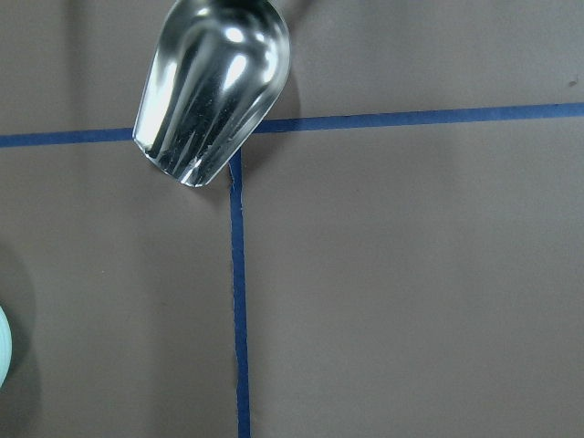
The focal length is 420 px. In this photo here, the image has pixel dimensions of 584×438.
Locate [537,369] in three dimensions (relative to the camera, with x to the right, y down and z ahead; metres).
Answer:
(0.185, 0.115, 0.319)

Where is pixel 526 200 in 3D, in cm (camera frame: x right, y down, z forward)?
(17.7, -1.3, 32.0)

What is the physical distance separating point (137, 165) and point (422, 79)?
236 millimetres

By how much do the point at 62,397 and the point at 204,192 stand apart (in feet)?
0.68

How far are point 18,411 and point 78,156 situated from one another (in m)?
0.22

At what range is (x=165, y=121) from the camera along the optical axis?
12.58 inches

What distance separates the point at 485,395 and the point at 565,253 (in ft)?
0.41

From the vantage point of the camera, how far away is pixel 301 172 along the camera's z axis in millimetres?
332

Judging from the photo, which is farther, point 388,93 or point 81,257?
point 81,257

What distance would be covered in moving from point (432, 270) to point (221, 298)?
0.17 meters

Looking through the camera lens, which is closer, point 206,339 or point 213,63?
point 213,63

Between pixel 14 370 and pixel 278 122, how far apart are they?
30.3cm

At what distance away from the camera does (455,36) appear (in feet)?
1.06

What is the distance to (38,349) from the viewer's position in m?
0.35

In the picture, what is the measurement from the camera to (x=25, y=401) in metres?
0.35

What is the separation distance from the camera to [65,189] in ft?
1.14

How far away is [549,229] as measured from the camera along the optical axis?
0.32 m

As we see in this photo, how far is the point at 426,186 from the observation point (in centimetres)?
32.5

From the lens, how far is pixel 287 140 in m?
0.33

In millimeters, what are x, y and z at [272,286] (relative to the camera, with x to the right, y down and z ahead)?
(-16, 54, 335)
